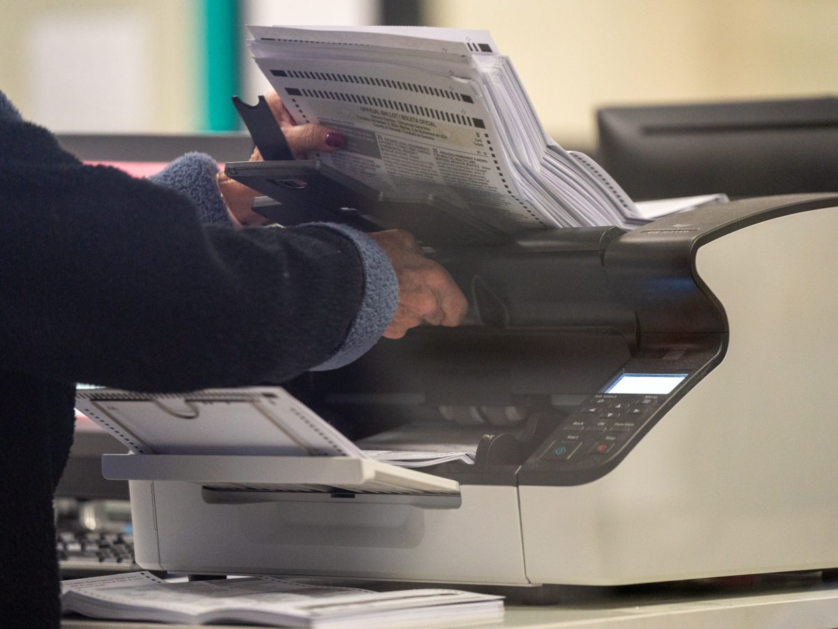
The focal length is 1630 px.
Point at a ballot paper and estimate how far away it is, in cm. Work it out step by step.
Pixel: (230, 426)
Edges: (75, 403), (471, 453)
Size in pixels = √((471 - 75)² + (453 - 403)²) = 399 px
Actual size ≈ 29.8 cm
Depth = focal length × actual size / size in pixels = 1630 × 29.8 / 399 = 121.7 cm
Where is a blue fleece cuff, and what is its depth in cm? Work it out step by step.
Pixel: (370, 300)
Edges: (357, 359), (373, 241)
Size in pixels = √((373 - 357)² + (359 - 241)²) = 119 px
Actual size ≈ 9.2 cm
Depth = focal length × actual size / size in pixels = 1630 × 9.2 / 119 = 126.0 cm
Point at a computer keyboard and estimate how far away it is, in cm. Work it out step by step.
Pixel: (93, 537)
Edges: (55, 507), (137, 570)
Size in pixels = √((137 - 55)² + (570 - 507)²) = 103 px
Actual size ≈ 10.1 cm
Depth = focal length × actual size / size in pixels = 1630 × 10.1 / 103 = 159.8 cm
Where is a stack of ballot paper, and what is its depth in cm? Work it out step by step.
Pixel: (436, 123)
Edges: (252, 33), (641, 223)
Size in pixels = √((641 - 252)² + (223 - 33)²) = 433 px
Actual size ≈ 35.5 cm
Depth = focal length × actual size / size in pixels = 1630 × 35.5 / 433 = 133.6 cm
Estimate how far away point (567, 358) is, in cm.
143.4
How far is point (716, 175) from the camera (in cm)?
195.6
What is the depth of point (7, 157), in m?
1.165
